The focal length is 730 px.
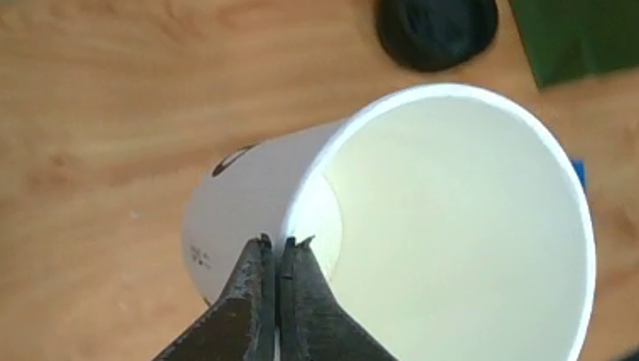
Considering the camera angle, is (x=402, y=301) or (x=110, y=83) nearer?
(x=402, y=301)

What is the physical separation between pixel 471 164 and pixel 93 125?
1.076 ft

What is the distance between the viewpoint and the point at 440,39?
22.76 inches

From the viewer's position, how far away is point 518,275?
0.623 feet

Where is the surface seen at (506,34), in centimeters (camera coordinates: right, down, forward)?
(17.0, -13.4, 67.2)

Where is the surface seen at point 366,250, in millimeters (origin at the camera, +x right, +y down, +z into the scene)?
(14, 21, 217)

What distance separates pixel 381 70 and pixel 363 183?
389 mm

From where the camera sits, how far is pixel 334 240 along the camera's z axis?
22.0 cm

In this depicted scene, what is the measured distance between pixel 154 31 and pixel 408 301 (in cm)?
34.0

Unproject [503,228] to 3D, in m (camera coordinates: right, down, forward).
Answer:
(0.047, 0.012, 0.192)

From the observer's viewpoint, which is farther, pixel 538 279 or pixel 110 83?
pixel 110 83

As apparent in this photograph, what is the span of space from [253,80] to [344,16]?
102 mm

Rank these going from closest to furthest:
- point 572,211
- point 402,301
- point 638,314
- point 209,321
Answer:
point 209,321
point 572,211
point 402,301
point 638,314

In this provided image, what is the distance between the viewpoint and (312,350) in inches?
3.53

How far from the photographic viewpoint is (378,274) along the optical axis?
0.701ft

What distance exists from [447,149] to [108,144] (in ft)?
1.056

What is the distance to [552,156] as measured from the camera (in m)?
0.173

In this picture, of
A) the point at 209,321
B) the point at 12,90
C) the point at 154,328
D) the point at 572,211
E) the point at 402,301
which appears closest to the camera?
the point at 209,321

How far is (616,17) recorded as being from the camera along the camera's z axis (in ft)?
1.971

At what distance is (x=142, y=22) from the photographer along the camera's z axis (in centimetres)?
48.4

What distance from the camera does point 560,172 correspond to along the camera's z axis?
17.5cm

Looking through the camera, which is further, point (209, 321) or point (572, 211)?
point (572, 211)

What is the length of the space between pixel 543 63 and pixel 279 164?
56.1 cm
